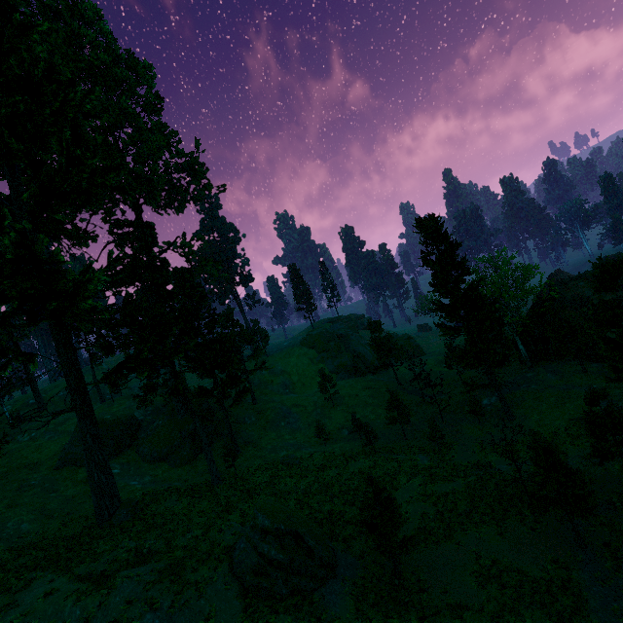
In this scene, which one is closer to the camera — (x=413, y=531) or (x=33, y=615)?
(x=33, y=615)

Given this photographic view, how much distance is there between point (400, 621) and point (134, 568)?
15.4 meters

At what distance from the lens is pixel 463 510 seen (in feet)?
75.2

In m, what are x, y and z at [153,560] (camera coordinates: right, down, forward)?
(-9.92, 15.59, 19.53)

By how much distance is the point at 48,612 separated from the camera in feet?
51.6

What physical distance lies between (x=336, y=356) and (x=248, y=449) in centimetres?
2694

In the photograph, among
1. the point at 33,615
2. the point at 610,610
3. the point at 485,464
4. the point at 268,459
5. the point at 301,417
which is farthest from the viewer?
the point at 301,417

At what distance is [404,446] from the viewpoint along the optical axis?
117 ft

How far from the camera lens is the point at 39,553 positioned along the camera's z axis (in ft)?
76.6

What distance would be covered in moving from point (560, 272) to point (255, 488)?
8775cm

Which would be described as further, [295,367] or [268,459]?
[295,367]

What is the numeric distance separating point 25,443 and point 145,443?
18.0m

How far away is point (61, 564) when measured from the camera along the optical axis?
21328 millimetres

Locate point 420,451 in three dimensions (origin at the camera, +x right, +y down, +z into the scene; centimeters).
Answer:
(1183, 1522, 3394)

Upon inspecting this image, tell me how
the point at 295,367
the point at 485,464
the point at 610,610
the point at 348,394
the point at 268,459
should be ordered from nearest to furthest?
1. the point at 610,610
2. the point at 485,464
3. the point at 268,459
4. the point at 348,394
5. the point at 295,367

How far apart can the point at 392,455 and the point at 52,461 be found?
1574 inches

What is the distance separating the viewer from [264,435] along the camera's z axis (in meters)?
42.5

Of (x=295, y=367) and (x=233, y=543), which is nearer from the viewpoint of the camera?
(x=233, y=543)

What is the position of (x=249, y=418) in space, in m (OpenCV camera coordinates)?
(-9.33, 16.08, 47.00)

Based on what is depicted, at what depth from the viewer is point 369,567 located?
19594 millimetres

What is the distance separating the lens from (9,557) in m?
23.3

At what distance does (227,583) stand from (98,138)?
39276 millimetres

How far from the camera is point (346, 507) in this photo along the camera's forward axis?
25891 millimetres
